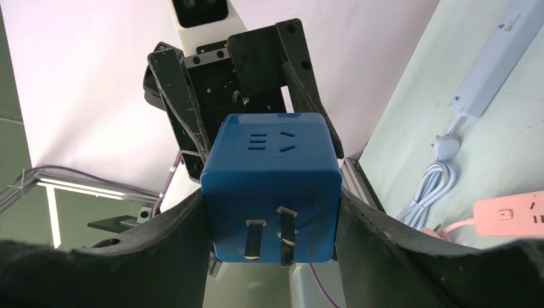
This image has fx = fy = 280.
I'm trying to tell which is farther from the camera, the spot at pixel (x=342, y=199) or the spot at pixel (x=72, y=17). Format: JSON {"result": "spot at pixel (x=72, y=17)"}
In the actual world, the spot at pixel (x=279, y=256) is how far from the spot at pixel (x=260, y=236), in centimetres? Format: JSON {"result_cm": 2.0}
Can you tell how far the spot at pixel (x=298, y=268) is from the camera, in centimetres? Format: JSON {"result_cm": 103.7}
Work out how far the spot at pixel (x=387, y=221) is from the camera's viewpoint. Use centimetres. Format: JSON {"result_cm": 9.0}
